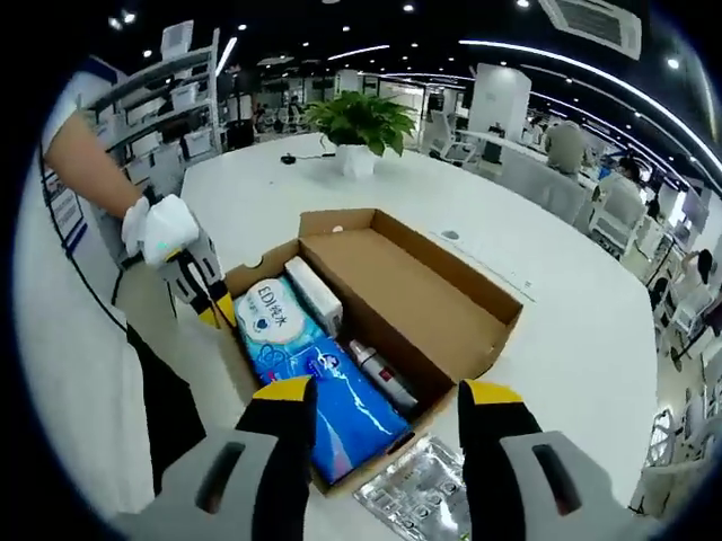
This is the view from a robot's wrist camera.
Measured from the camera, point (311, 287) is 30 centimeters away.
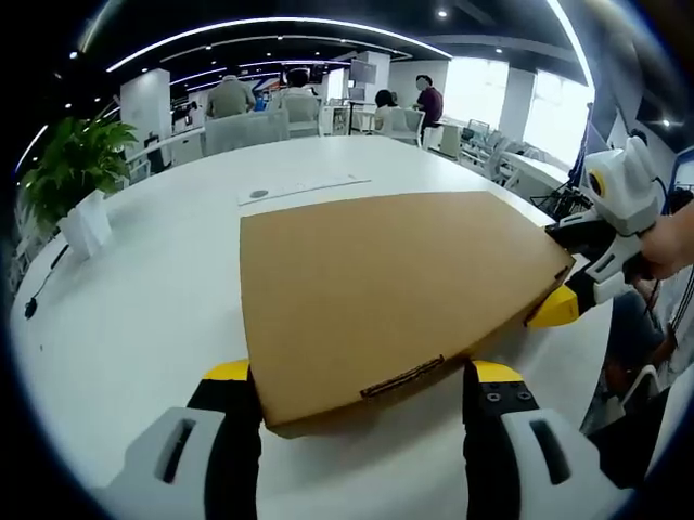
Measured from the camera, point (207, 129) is 80 centimeters away.
